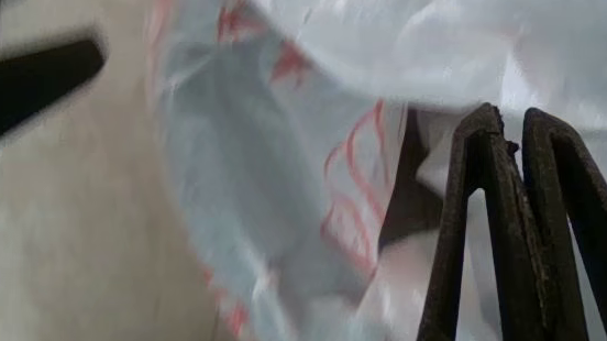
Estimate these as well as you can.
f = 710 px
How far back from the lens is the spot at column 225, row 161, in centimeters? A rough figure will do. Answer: Looks like 33 centimeters.
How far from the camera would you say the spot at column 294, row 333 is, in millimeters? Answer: Around 316 millimeters.
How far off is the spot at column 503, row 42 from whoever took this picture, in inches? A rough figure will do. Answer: About 8 inches from the camera.
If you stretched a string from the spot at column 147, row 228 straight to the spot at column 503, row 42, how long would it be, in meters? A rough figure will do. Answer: I'd say 0.58 meters.
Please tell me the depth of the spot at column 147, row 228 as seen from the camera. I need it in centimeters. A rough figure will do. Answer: That's 73 centimeters.
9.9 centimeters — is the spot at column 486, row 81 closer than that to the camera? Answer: no
